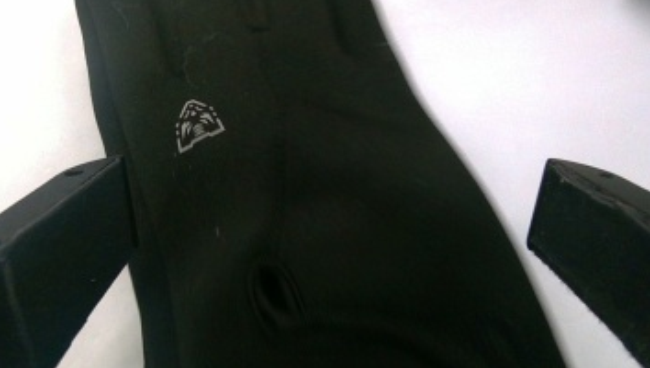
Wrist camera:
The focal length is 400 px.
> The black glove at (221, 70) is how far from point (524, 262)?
About 4.5 in
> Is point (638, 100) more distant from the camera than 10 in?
No
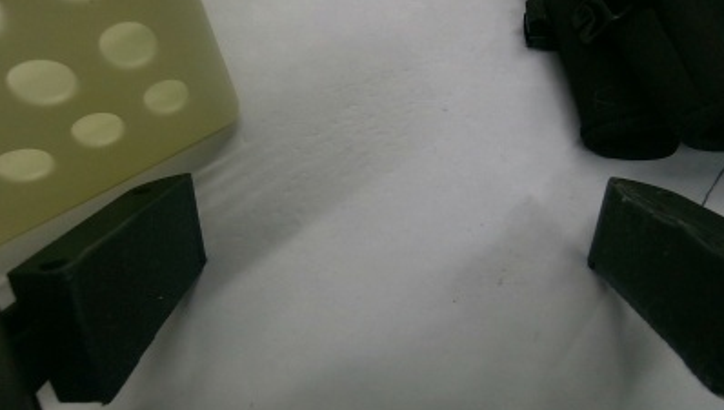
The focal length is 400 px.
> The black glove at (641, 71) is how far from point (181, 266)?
About 4.6 in
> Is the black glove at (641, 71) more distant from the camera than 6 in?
No
